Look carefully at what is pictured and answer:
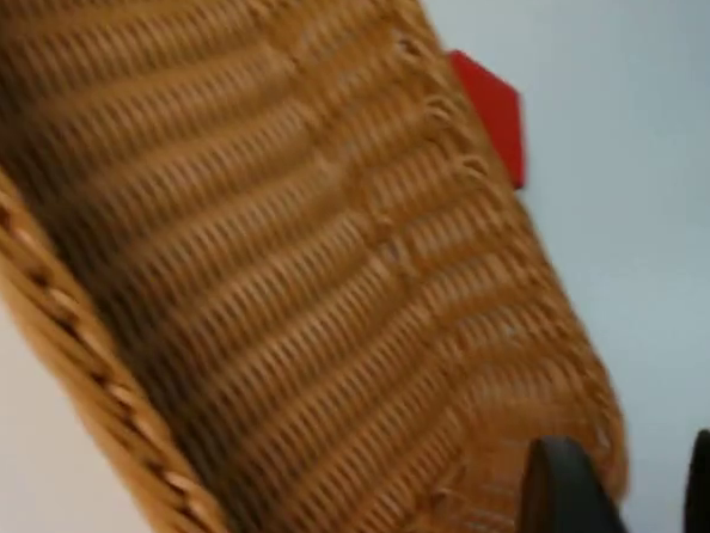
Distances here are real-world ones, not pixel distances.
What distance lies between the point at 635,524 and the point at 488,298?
180 mm

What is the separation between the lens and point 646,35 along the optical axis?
1.934ft

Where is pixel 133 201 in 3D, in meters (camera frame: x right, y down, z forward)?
(-0.074, -0.022, 0.249)

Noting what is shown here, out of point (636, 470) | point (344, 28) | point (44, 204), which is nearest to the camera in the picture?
point (44, 204)

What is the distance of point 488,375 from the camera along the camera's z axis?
0.322m

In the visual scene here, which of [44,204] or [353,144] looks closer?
[44,204]

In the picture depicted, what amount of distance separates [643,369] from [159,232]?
322 millimetres

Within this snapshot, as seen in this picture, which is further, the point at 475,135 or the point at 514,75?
the point at 514,75

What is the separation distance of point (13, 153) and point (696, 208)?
49.5 centimetres

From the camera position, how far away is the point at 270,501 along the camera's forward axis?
0.251m

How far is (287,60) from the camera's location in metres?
0.308

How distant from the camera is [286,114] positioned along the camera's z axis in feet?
0.995

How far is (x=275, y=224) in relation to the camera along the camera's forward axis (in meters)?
0.285

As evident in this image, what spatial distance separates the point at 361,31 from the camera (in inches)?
12.23

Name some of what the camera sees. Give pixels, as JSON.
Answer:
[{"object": "woven basket", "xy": [74, 323]}, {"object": "cube", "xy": [494, 112]}]

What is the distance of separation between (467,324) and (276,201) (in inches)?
3.96

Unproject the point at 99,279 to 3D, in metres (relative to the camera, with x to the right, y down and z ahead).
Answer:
(-0.080, 0.004, 0.233)

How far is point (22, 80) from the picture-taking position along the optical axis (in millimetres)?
235
